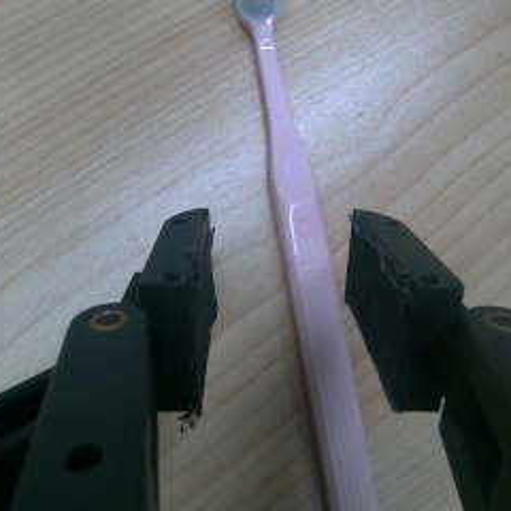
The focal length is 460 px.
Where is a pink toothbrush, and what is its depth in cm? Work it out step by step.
Position in the image: (318, 324)
Endpoints: (284, 258), (328, 250)
Span in pixels = √((328 - 284)² + (258 - 250)²) = 45 px
Actual span ≈ 1.3 cm
Depth = focal length × actual span / span in pixels = 460 × 1.3 / 45 = 13.3 cm
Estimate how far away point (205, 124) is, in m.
0.135
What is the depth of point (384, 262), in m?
0.086
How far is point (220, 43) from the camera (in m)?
0.139
